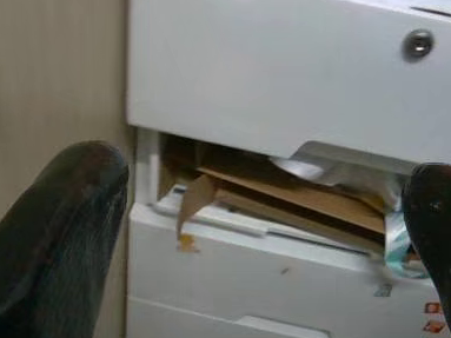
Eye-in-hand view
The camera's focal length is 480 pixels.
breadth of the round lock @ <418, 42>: 0.8 inches
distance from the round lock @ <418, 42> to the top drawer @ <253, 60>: 4.9 inches
